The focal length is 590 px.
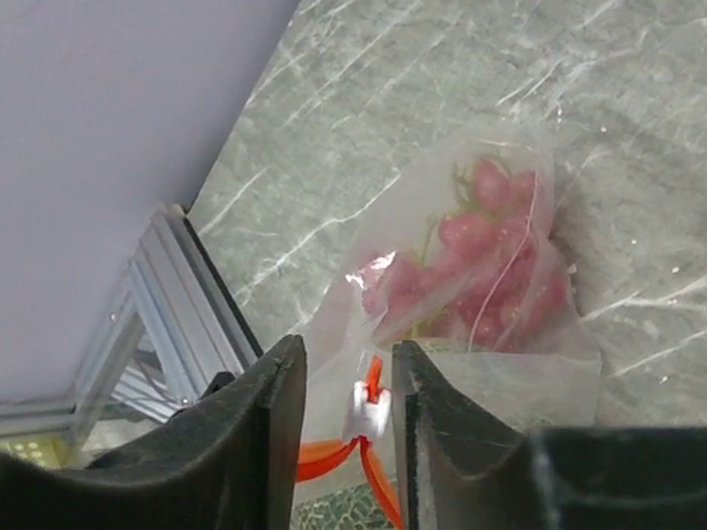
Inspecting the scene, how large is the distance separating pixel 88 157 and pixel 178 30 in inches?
5.26

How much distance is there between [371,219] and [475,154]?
85mm

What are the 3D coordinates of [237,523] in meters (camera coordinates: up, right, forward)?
(-0.031, -0.014, 0.071)

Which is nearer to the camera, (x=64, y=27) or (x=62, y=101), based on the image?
(x=64, y=27)

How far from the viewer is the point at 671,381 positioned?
260mm

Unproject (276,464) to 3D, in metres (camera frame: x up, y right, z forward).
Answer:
(-0.034, -0.013, 0.099)

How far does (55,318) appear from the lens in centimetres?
62.0

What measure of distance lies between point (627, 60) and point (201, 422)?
282 mm

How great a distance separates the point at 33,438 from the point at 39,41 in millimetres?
458

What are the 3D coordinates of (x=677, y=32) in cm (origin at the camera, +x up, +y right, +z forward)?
(10.9, 15.1, 27.2)

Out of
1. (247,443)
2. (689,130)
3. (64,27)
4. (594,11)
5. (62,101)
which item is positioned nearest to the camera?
(247,443)

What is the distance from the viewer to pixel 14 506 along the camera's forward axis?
0.033m

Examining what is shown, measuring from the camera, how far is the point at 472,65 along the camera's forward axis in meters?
0.350

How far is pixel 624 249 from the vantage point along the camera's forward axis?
11.00 inches

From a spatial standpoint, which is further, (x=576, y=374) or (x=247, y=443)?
(x=576, y=374)

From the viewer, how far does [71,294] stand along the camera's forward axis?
1.994 ft

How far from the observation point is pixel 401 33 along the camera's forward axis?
0.392 m

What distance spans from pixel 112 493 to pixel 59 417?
744 millimetres

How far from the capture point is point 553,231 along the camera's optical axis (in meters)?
0.306

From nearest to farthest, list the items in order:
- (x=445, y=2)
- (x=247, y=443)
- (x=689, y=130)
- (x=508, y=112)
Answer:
1. (x=247, y=443)
2. (x=689, y=130)
3. (x=508, y=112)
4. (x=445, y=2)

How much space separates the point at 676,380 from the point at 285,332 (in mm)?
271

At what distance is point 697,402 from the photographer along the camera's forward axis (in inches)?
9.90
